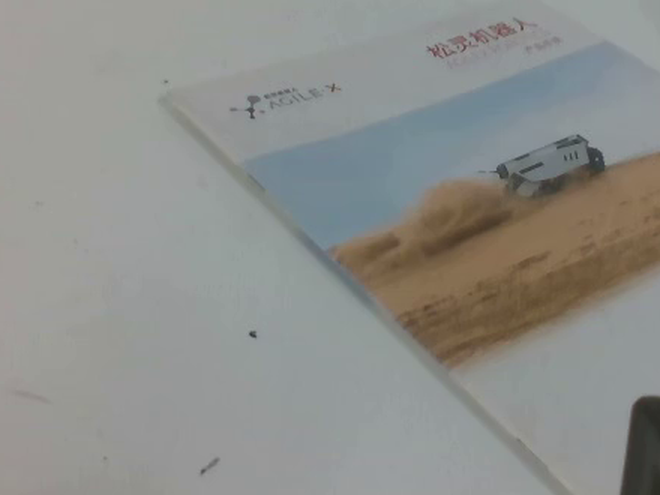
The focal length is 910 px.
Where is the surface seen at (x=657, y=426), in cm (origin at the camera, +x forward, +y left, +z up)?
(10.2, -3.7, -2.0)

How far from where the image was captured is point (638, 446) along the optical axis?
110mm

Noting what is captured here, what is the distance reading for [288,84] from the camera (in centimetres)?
43.3

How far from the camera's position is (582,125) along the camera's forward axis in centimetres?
42.0

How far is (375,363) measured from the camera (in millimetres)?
295

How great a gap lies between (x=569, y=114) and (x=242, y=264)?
0.186 m

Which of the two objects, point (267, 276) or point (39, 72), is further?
point (39, 72)

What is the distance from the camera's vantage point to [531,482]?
261mm

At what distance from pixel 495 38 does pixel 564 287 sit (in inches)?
7.84

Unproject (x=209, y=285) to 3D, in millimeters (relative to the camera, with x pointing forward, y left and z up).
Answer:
(320, 42, -13)

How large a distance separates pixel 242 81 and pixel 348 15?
0.092 m

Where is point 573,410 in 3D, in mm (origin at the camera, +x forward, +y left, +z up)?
(283, -77, -51)

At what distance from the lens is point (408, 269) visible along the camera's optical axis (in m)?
0.332

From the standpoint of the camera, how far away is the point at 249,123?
0.404 metres

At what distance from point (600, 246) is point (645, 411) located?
9.86 inches

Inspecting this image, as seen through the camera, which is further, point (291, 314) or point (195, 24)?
point (195, 24)

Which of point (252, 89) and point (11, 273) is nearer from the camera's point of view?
point (11, 273)

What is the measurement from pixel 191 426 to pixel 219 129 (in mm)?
166

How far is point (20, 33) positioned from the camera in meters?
0.455

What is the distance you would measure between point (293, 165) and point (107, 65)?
0.384 feet

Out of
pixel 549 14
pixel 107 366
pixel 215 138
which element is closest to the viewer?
pixel 107 366

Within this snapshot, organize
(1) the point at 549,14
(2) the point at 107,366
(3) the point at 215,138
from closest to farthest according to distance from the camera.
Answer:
(2) the point at 107,366 < (3) the point at 215,138 < (1) the point at 549,14

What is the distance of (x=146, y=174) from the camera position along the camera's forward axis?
37.1cm
